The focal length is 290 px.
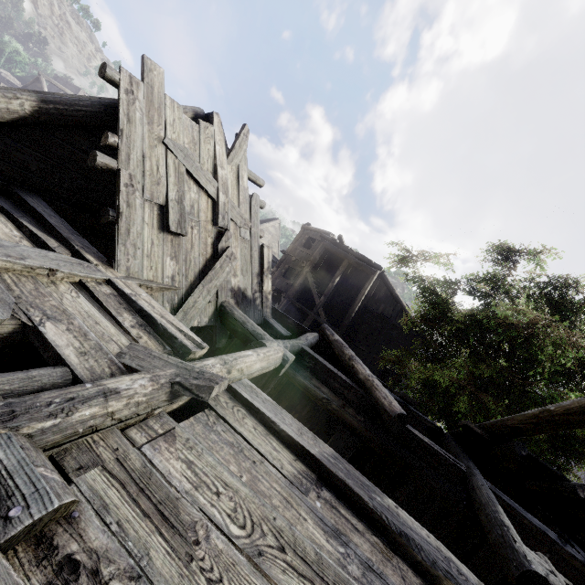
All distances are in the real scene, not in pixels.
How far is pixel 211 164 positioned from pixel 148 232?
7.53 feet

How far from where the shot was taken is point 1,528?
1.05 meters

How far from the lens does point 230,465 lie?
2186 millimetres

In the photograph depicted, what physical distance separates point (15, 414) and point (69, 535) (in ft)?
1.94

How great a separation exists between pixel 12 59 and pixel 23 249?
6364 cm

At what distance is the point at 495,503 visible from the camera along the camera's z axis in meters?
5.05

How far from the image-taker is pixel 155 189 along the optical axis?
15.6ft

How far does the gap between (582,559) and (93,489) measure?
26.7 feet

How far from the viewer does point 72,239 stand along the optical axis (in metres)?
4.09

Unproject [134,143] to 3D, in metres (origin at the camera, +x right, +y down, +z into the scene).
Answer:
(-2.45, -2.32, 4.55)

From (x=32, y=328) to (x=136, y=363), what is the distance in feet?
2.70

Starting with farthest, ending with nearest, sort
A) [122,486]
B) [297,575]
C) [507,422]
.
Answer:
[507,422], [297,575], [122,486]

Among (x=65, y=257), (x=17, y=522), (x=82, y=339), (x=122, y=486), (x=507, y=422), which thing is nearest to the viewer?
(x=17, y=522)

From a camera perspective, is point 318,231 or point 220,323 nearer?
point 220,323

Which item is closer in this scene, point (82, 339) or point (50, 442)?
point (50, 442)

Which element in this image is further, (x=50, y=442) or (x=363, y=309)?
(x=363, y=309)

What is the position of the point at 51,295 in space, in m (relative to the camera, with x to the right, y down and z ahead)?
(-2.37, 0.03, 2.88)

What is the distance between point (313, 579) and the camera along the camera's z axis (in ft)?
5.58

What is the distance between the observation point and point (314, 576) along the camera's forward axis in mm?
1720

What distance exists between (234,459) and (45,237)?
3.74 meters

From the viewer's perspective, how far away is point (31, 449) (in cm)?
133

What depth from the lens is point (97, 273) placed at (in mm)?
3646

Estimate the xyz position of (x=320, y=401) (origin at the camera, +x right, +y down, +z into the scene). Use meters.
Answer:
(0.64, 2.51, 6.72)
